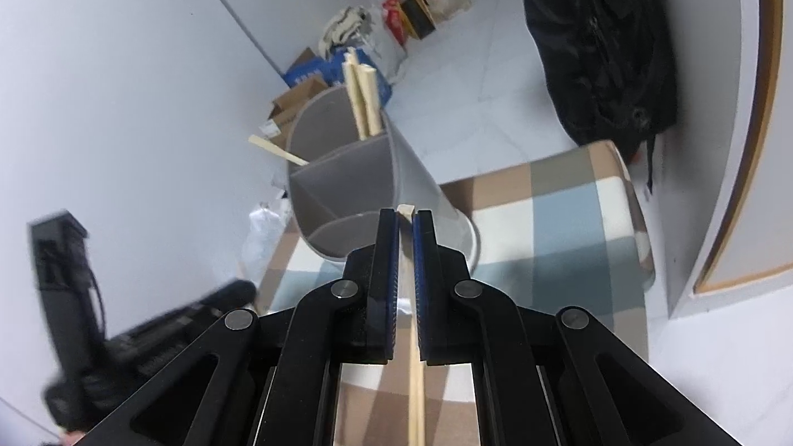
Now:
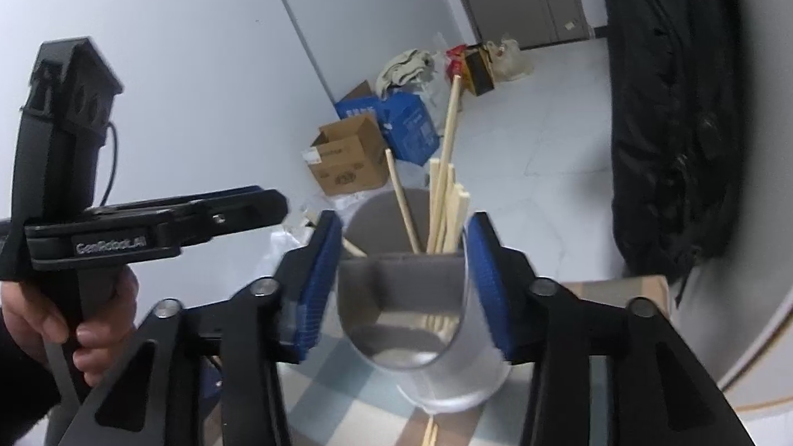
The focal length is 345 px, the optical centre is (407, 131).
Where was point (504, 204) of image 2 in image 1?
[462, 130]
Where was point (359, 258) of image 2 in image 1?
[303, 166]
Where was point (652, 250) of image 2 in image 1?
[597, 123]
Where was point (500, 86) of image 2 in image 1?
[440, 25]
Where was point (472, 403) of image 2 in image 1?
hidden
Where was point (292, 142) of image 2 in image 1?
[246, 120]
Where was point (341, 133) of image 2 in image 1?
[293, 100]
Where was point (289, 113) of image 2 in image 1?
[240, 93]
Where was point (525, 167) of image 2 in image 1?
[477, 94]
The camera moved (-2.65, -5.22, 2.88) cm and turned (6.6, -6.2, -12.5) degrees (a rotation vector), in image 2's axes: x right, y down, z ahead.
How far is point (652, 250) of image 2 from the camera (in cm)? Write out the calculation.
Same point in image 1: (597, 123)
Lens distortion: too large to triangulate
Depth by eye ≈ 30.2 cm
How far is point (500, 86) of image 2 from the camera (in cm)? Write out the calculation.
Same point in image 1: (440, 25)
Lens distortion: small
Without the rotation = (440, 25) rotated by (-6.6, 6.2, 12.5) degrees = (494, 79)
Disparity in y = 79 - 86 = -7 px, too small to triangulate
Depth by eye ≈ 188.1 cm
